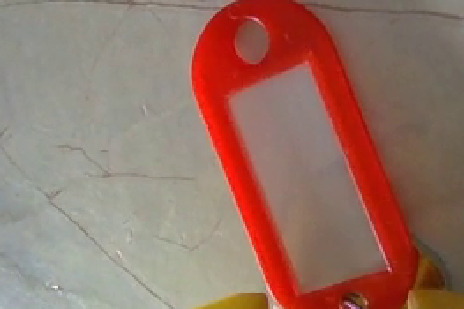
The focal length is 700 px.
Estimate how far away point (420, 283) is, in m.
0.093
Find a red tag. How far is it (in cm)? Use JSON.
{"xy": [327, 230], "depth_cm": 9.9}
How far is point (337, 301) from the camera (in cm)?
9.8
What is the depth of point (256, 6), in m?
0.096
